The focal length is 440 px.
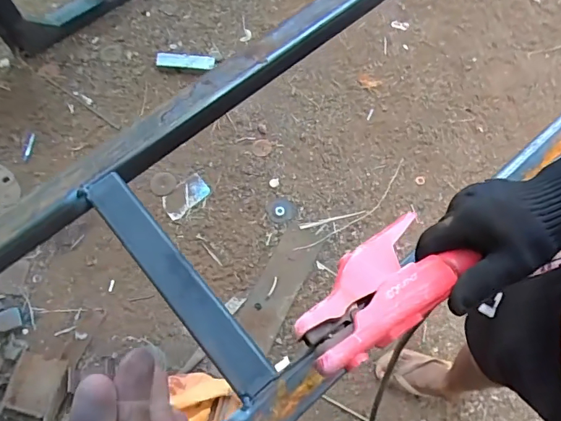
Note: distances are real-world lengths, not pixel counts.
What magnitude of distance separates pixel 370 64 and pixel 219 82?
1.209 metres

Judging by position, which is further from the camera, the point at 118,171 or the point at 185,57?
the point at 185,57

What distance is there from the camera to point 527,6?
5.607 feet

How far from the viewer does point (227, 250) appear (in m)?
1.330

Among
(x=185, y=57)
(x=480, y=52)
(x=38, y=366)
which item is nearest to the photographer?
(x=38, y=366)

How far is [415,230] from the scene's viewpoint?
1.360m

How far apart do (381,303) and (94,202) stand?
30.8 cm

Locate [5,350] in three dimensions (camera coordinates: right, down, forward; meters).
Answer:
(-0.728, 0.372, 1.163)

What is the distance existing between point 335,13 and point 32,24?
4.082ft

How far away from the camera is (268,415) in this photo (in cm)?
38.3

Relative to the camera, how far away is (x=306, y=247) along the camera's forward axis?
1.332 m

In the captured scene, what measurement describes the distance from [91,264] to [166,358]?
0.359 meters

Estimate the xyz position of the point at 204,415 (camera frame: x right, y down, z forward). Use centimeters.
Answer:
(-18.0, 48.4, 103.8)

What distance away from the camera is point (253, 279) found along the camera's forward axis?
1.304 m

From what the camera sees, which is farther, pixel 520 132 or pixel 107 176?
pixel 520 132

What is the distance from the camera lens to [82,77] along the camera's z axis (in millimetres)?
1483

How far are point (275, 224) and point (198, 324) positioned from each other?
0.948m

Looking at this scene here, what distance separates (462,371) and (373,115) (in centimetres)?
84.8

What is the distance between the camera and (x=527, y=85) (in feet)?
5.118

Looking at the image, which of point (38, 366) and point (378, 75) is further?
point (378, 75)

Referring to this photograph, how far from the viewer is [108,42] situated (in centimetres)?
151.6

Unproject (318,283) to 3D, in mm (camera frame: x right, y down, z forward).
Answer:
(112, 217, 1300)

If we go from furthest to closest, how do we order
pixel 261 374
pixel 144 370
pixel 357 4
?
pixel 357 4 > pixel 261 374 > pixel 144 370
